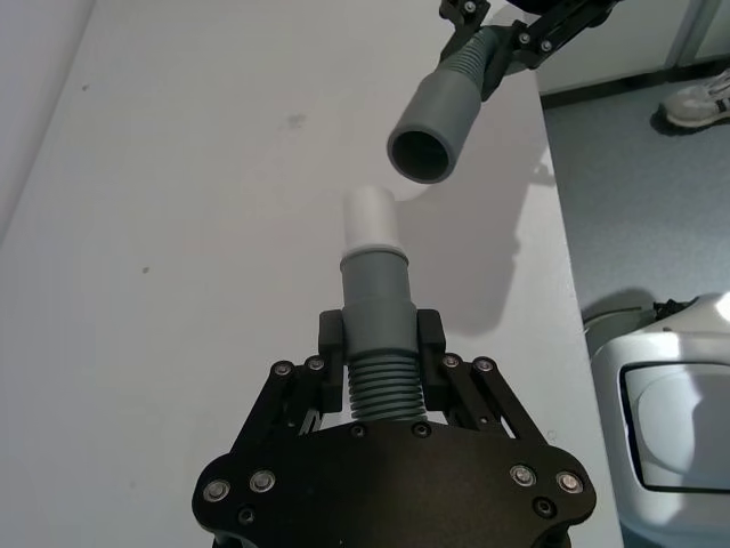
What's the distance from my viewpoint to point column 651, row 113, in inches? about 47.1 in
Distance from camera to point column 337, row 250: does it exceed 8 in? yep
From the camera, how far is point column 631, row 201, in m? about 1.081 m
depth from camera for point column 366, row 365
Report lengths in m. about 0.152 m
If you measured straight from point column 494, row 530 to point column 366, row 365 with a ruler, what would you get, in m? about 0.070 m
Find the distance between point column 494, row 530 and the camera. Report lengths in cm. about 9.2 cm
